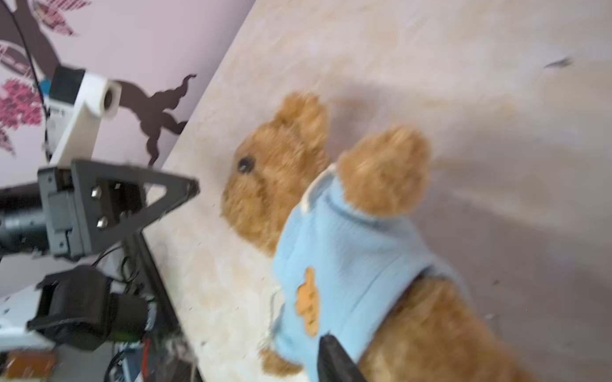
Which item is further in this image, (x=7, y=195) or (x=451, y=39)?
(x=451, y=39)

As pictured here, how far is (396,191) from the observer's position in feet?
0.572

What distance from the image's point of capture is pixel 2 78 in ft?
1.392

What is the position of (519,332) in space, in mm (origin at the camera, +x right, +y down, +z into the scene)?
(127, 81, 212)

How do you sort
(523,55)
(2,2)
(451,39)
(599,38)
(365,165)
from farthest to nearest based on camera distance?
(2,2), (451,39), (523,55), (599,38), (365,165)

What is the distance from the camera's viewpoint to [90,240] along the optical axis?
186mm

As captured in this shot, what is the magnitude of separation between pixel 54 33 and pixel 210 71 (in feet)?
0.998

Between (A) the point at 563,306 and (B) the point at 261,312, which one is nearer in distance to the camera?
(A) the point at 563,306

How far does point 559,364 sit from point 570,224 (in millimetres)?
77

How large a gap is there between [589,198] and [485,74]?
4.63 inches

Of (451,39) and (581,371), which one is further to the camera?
(451,39)

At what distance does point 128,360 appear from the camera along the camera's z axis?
42.8 cm

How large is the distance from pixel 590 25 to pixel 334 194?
22.3 centimetres

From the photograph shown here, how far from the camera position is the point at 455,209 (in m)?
0.256

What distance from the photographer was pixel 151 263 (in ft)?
1.612

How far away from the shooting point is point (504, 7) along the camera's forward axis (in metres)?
0.293

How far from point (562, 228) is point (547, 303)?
0.045 meters

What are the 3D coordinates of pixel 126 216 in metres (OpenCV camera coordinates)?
(-0.147, 0.020, 0.221)

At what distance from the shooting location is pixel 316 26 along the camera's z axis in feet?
1.461

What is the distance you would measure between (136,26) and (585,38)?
63.9 centimetres

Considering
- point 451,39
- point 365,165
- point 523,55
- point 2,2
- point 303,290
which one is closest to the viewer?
point 365,165

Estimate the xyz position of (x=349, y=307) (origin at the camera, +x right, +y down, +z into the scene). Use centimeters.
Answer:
(2.1, 5.7, 16.3)

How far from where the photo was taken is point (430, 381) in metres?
0.140
